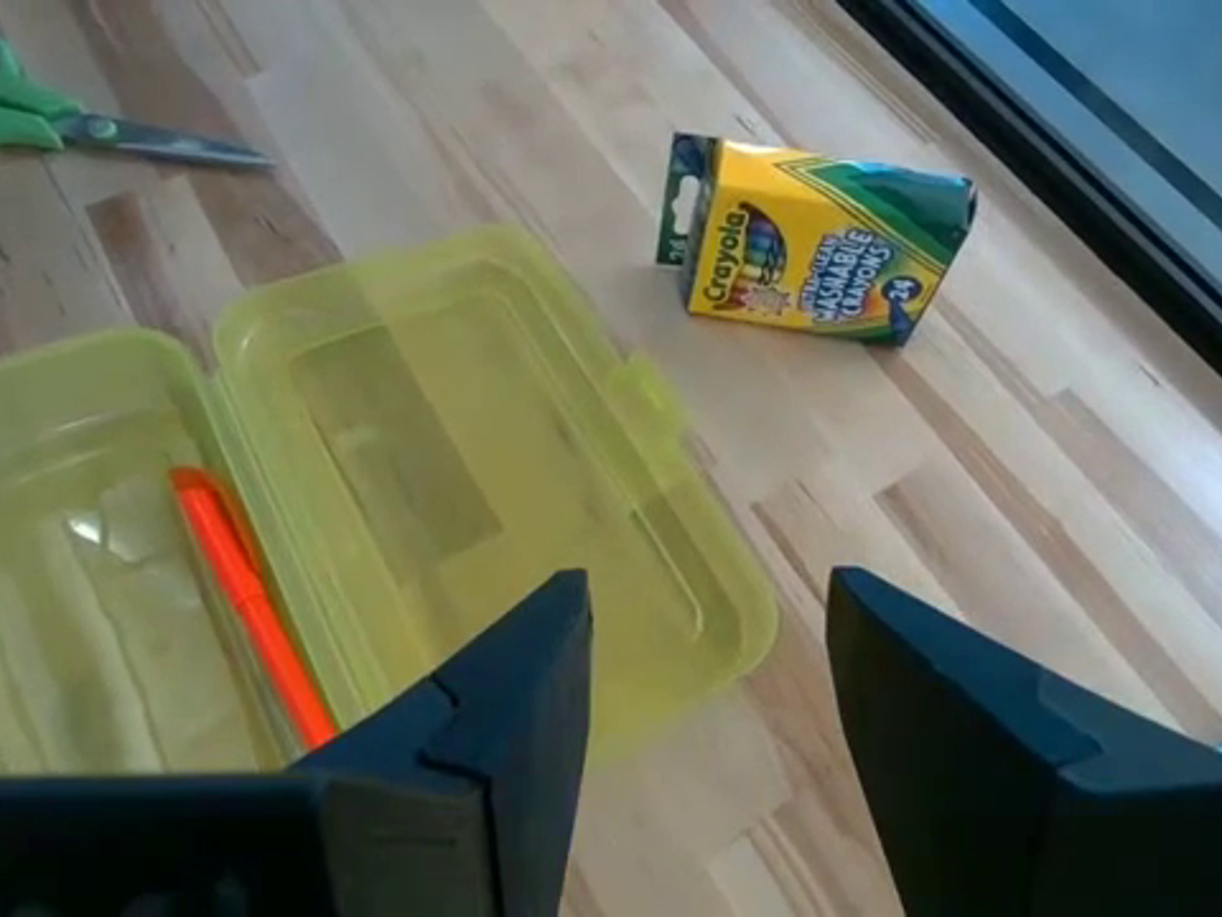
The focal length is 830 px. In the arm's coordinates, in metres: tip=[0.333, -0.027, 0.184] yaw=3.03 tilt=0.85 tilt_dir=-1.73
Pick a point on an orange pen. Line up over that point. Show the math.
Orange pen: at (202, 497)
Going straight down, the gripper lands at: (645, 780)
Error right in the picture ≈ -0.167 m
Error up in the picture ≈ 0.096 m
Picture right, in the arm's axes = (cos(yaw), sin(yaw)) = (cos(3.03), sin(3.03)) = (-0.994, 0.111)
Picture up, in the arm's axes = (-sin(yaw), cos(yaw)) = (-0.111, -0.994)
Move = error right × picture right + error up × picture up = -0.167 × (-0.994, 0.111) + 0.096 × (-0.111, -0.994) = (0.155, -0.114) m
Goal = tip + move = (0.333, -0.027) + (0.155, -0.114) = (0.488, -0.141) m
Distance to move = √(0.155² + (-0.114)²) = 0.192 m
Lined up already (within 0.02 m)? 0.192 ≥ 0.02, so no
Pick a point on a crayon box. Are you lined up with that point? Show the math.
Crayon box: at (818, 243)
Going straight down, the gripper lands at: (645, 780)
Error right in the picture ≈ 0.064 m
Error up in the picture ≈ 0.190 m
Picture right, in the arm's axes = (cos(yaw), sin(yaw)) = (cos(3.03), sin(3.03)) = (-0.994, 0.111)
Picture up, in the arm's axes = (-sin(yaw), cos(yaw)) = (-0.111, -0.994)
Move = error right × picture right + error up × picture up = 0.064 × (-0.994, 0.111) + 0.190 × (-0.111, -0.994) = (-0.085, -0.182) m
Goal = tip + move = (0.333, -0.027) + (-0.085, -0.182) = (0.248, -0.209) m
Distance to move = √((-0.085)² + (-0.182)²) = 0.201 m
Lined up (within 0.02 m)? 0.201 ≥ 0.02, so no
